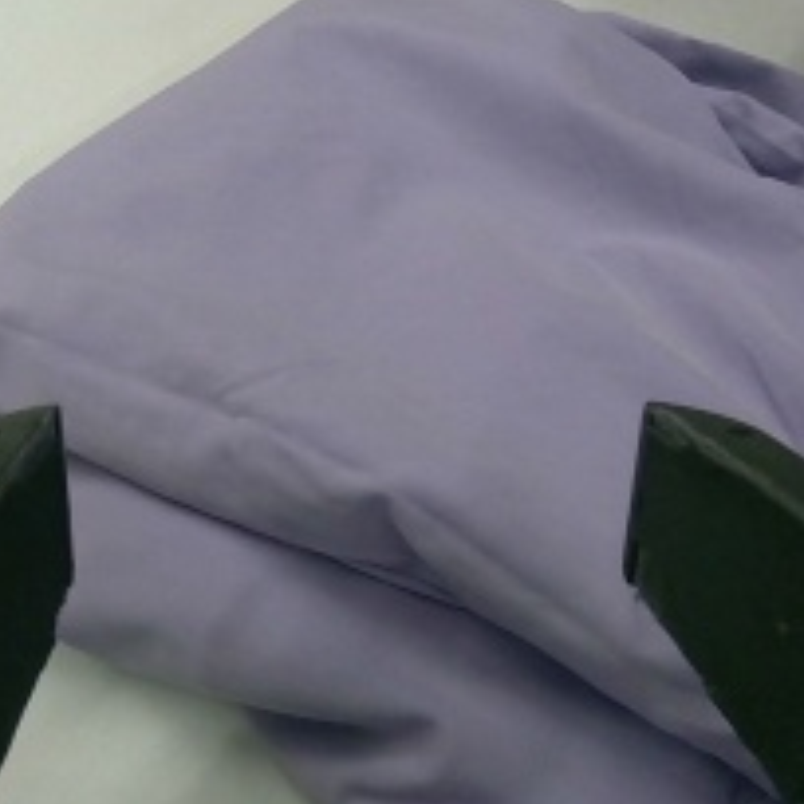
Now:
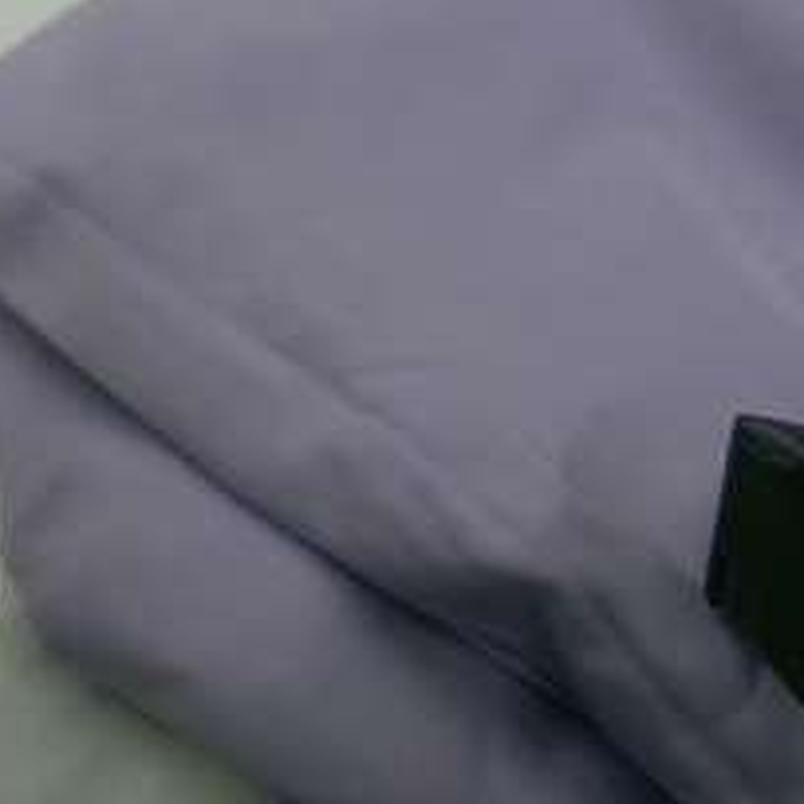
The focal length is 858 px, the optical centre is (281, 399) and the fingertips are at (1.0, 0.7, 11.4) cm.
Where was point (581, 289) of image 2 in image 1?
[403, 304]
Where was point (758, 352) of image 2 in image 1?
[545, 318]
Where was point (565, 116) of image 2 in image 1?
[377, 188]
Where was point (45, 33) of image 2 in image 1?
out of view
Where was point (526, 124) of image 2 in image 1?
[348, 200]
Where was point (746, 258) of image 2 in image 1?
[531, 254]
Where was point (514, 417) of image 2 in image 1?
[352, 397]
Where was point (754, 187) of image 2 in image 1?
[533, 203]
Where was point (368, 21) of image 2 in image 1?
[220, 158]
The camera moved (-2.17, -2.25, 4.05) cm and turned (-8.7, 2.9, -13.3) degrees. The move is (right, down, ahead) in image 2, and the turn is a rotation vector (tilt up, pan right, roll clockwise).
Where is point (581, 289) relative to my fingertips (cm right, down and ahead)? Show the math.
Same point in image 1: (403, 304)
Lens distortion: small
Corrected for the turn = (403, 304) rotated by (8.7, -2.9, 13.3) degrees = (396, 198)
Disparity in x = 396 − 581 = -185 px
Pixels from centre = 396 − 281 = 115 px
Depth = (focal length × move right − pixels from centre × move ahead) ÷ disparity = (858 × (-2.17) − 115 × 4.05) ÷ (-185) = (-1861.86 − 465.75) ÷ (-185) = -2327.61 ÷ (-185) = 12.6 cm
Right of the camera = (x − centre x) × depth ÷ focal length = (581 − 281) × 12.6 ÷ 858 = 4.4 cm
Down from the camera = (y − centre y) × depth ÷ focal length = (289 − 399) × 12.6 ÷ 858 = -1.6 cm
From the fingertips = (right, down, depth) − fingertips = (4.4, -1.6, 12.6) − (1.0, 0.7, 11.4) = (3.4, -2.3, 1.2) cm
Would the fingertips close on that exact spot? no
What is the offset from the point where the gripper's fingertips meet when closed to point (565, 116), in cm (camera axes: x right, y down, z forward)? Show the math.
Same point in image 1: (377, 188)
Lens distortion: small
Corrected for the turn = (377, 188) rotated by (8.7, -2.9, 13.3) degrees = (400, 71)
Disparity in x = 400 − 565 = -165 px
Pixels from centre = 400 − 281 = 119 px
Depth = (focal length × move right − pixels from centre × move ahead) ÷ disparity = (858 × (-2.17) − 119 × 4.05) ÷ (-165) = (-1861.86 − 481.95) ÷ (-165) = -2343.81 ÷ (-165) = 14.2 cm
Right of the camera = (x − centre x) × depth ÷ focal length = (565 − 281) × 14.2 ÷ 858 = 4.7 cm
Down from the camera = (y − centre y) × depth ÷ focal length = (116 − 399) × 14.2 ÷ 858 = -4.7 cm
From the fingertips = (right, down, depth) − fingertips = (4.7, -4.7, 14.2) − (1.0, 0.7, 11.4) = (3.7, -5.4, 2.8) cm
Would the fingertips close on that exact spot? no
